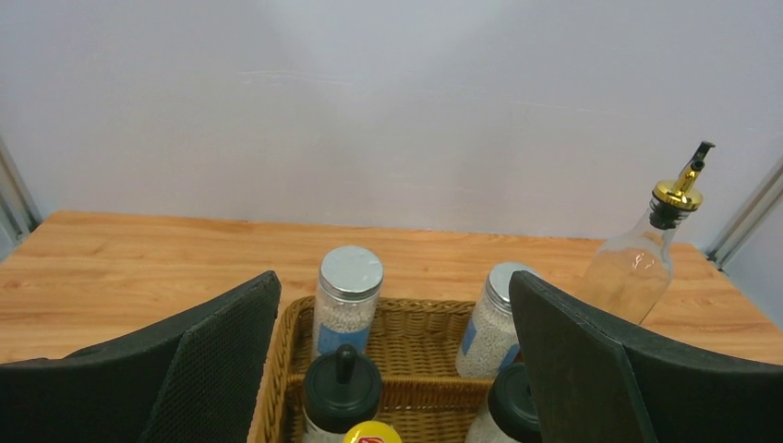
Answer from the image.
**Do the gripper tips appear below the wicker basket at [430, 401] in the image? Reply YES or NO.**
NO.

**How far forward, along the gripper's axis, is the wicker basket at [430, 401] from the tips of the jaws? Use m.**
0.044 meters or so.

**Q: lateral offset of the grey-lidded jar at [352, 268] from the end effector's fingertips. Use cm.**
4.3 centimeters left to line up with the grey-lidded jar at [352, 268].

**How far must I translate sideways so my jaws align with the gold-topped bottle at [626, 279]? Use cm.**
My estimate is 20.6 centimeters right.

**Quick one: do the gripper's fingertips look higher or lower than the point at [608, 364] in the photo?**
The gripper's fingertips are higher in the photo.

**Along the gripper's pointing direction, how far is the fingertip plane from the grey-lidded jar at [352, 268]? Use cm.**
11.8 centimeters along the approach axis.

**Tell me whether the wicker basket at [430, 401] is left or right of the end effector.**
Right, judging by the image.

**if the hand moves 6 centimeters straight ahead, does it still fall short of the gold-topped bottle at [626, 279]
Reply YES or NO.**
YES

